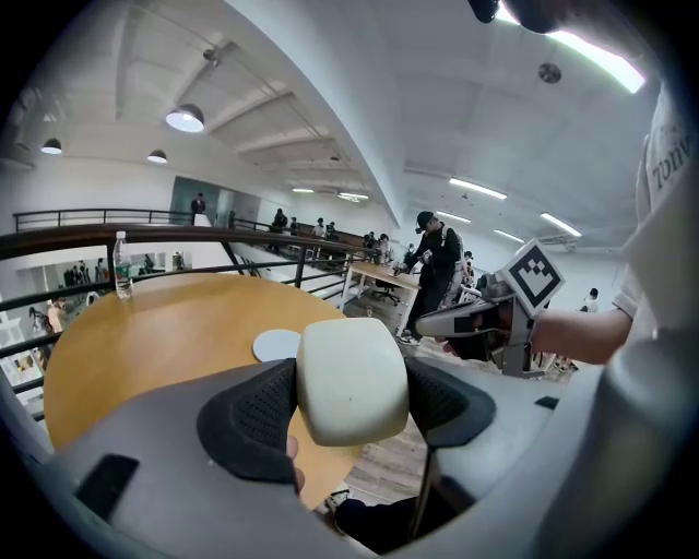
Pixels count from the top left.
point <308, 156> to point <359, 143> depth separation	3.1 metres
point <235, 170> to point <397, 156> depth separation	1.7 metres
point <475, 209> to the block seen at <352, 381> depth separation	5.1 metres
